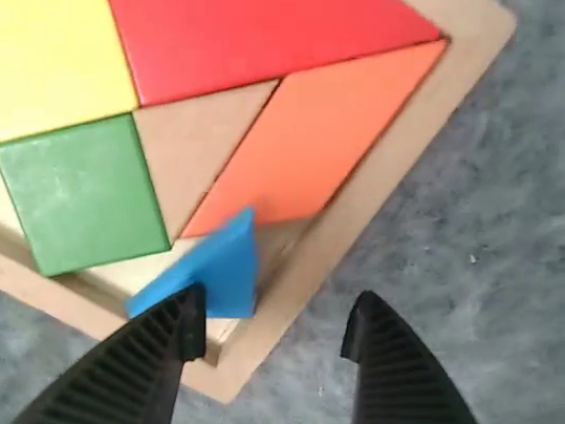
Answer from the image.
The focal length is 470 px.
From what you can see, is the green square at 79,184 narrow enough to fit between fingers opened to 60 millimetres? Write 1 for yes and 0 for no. 1
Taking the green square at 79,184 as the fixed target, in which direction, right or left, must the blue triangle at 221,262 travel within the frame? Left
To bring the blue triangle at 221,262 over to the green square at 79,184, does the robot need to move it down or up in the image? Up
